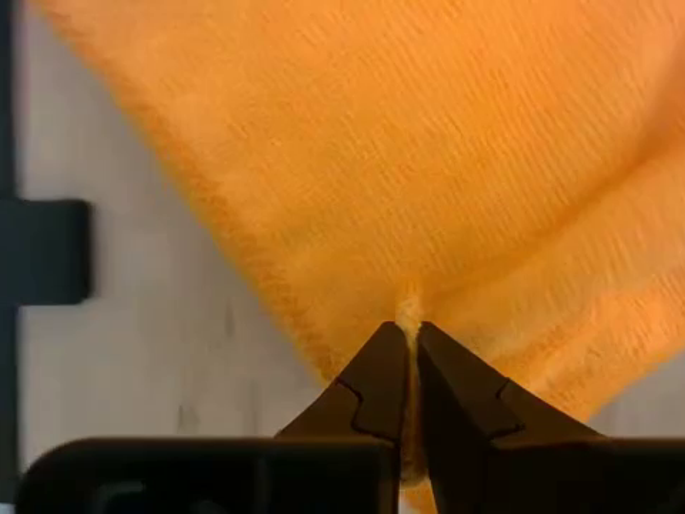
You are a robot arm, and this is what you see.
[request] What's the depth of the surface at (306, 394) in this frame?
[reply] Approximately 127 mm.
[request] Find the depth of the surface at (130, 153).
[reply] About 120 mm from the camera.
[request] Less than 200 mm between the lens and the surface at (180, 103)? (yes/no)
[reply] Yes.
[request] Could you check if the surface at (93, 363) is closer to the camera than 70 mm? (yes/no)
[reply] No.
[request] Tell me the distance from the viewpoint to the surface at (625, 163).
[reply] Estimated at 116 mm.
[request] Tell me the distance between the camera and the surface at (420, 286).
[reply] About 120 mm.
